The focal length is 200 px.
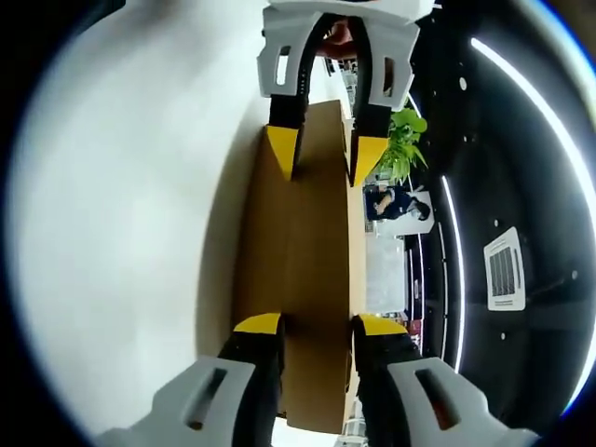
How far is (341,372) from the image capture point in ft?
0.315

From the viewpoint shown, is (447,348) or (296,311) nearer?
(296,311)

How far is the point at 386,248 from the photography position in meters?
1.132

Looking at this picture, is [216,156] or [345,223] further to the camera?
[216,156]

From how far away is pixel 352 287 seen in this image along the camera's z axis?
122 mm

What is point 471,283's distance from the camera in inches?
102.01

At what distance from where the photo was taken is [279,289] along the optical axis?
5.13 inches

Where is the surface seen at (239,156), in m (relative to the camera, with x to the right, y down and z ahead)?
(-0.072, -0.071, 0.180)

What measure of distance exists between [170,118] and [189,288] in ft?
0.418

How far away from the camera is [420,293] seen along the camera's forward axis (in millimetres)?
4740

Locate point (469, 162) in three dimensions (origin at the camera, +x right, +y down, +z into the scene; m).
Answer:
(2.813, -1.151, 2.472)

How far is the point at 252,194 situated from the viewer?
17.3cm

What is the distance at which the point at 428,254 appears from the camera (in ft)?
15.270

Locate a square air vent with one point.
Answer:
(506, 269)

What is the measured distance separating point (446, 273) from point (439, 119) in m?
3.585

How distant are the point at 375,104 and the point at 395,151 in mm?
613

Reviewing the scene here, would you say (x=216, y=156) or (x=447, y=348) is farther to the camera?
(x=447, y=348)

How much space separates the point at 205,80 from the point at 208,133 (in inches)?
2.35
